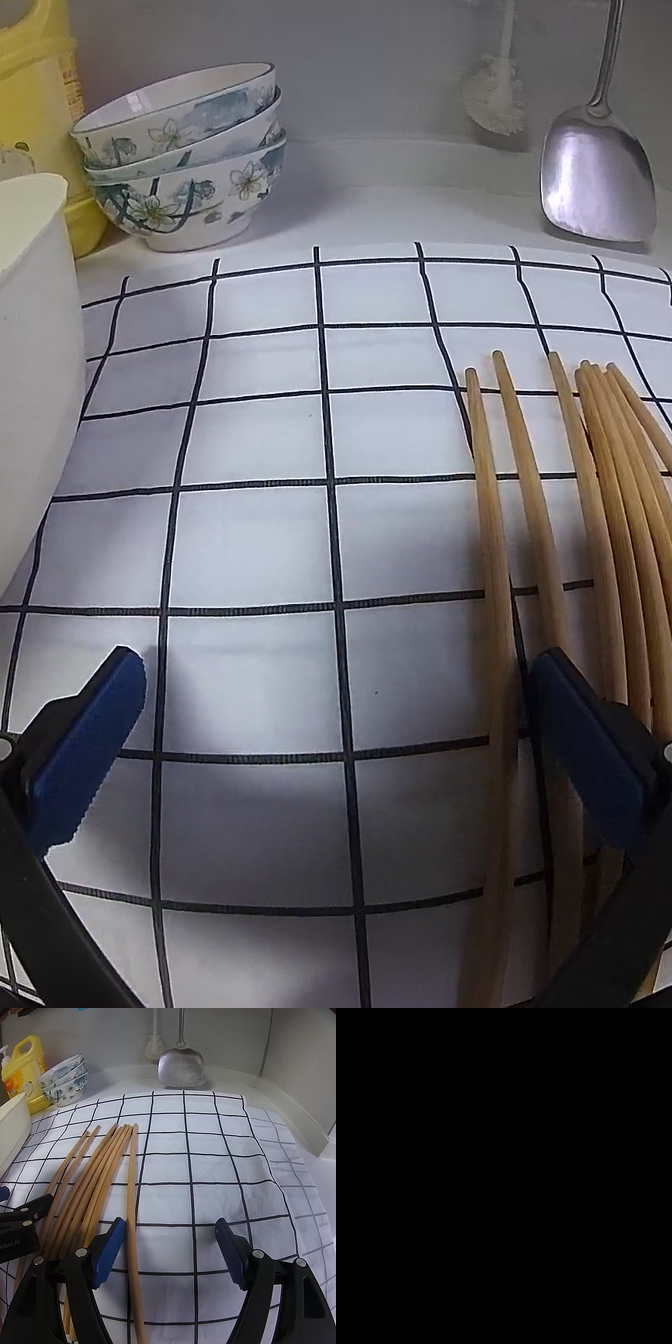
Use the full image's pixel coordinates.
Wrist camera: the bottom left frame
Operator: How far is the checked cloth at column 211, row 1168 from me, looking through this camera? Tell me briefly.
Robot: The checked cloth at column 211, row 1168 lies at roughly 15.4 centimeters from the camera.
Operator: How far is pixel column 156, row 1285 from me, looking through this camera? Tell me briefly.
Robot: Pixel column 156, row 1285 lies at roughly 9.2 centimeters from the camera.
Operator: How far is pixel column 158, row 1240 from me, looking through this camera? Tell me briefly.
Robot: Pixel column 158, row 1240 lies at roughly 11.3 centimeters from the camera.
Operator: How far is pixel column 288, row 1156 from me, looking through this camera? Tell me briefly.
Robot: Pixel column 288, row 1156 lies at roughly 17.2 centimeters from the camera.
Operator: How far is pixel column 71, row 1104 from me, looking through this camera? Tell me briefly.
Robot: Pixel column 71, row 1104 lies at roughly 28.3 centimeters from the camera.
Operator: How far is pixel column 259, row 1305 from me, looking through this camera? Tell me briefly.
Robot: Pixel column 259, row 1305 lies at roughly 3.7 centimeters from the camera.
